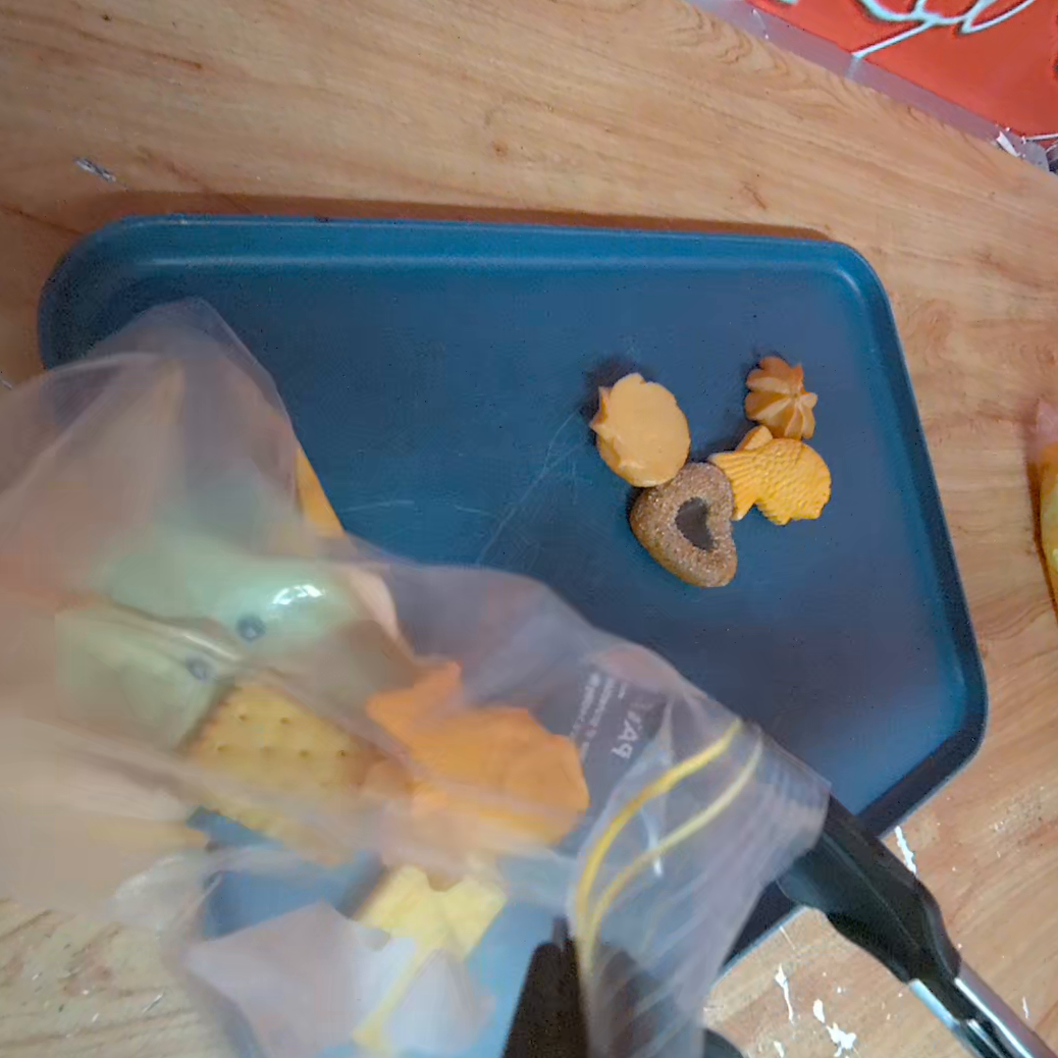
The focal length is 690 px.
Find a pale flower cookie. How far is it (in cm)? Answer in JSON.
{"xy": [777, 397], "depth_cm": 31.5}
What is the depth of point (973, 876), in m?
0.379
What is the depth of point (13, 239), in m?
0.178
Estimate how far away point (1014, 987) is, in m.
0.387
